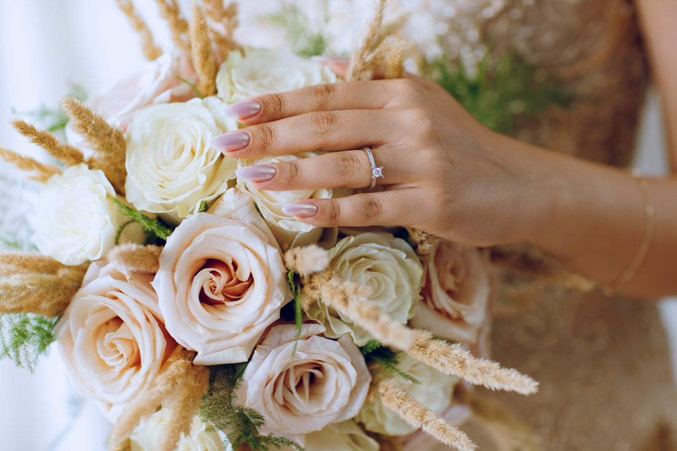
How far off is the thin gold bracelet located at (x=645, y=238) from whoever took this picture? About 0.282 meters
Quick question, how long is the thin gold bracelet located at (x=645, y=238)? About 0.062 meters
